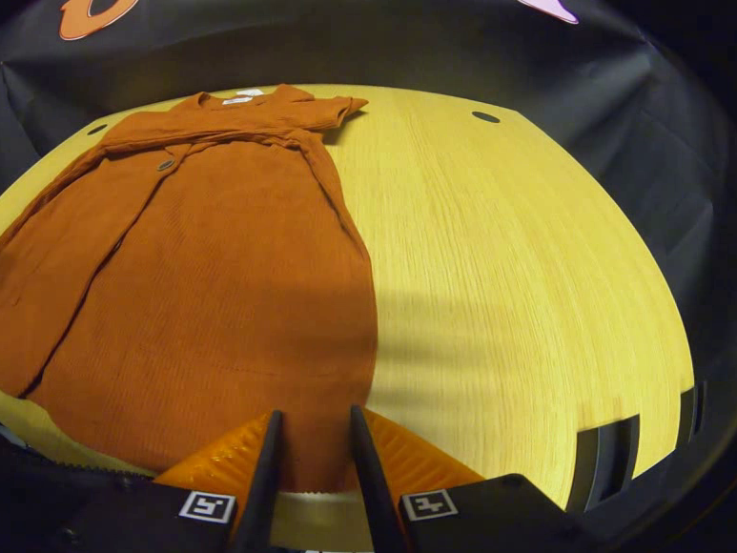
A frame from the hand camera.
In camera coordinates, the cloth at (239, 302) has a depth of seventeen centimetres.
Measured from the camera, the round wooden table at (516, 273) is twenty-two centimetres away.
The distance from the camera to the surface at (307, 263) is twenty centimetres.
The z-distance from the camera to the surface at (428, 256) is twenty-two centimetres.
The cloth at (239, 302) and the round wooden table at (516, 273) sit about twenty centimetres from each other.
